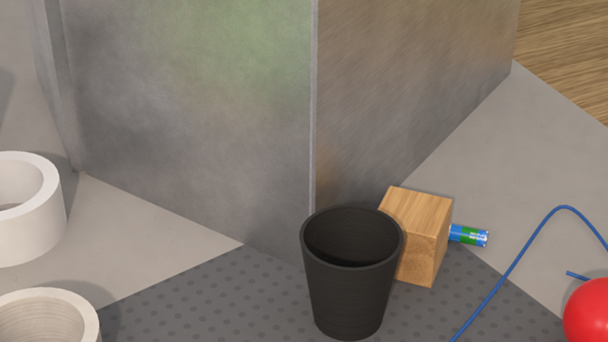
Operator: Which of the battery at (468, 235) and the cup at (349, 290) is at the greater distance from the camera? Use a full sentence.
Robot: Between the battery at (468, 235) and the cup at (349, 290), the greater distance from the camera belongs to the battery.
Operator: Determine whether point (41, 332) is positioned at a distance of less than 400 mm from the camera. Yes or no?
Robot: no
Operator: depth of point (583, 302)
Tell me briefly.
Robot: Point (583, 302) sits 688 mm from the camera.
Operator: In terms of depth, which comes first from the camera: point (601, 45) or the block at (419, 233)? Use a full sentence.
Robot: From the camera's viewpoint, the closer of point (601, 45) and the block at (419, 233) is the block at (419, 233).
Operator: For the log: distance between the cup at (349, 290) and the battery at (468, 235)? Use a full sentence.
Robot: Measured in 3D, the distance from the cup at (349, 290) to the battery at (468, 235) is 168 mm.
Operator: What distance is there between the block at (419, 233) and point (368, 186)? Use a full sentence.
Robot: The block at (419, 233) and point (368, 186) sit about 94 mm from each other.
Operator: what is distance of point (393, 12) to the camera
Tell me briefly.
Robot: Looking through the camera, point (393, 12) is about 760 mm away.
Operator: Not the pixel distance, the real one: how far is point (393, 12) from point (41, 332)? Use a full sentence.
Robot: The actual distance between point (393, 12) and point (41, 332) is close to 364 mm.
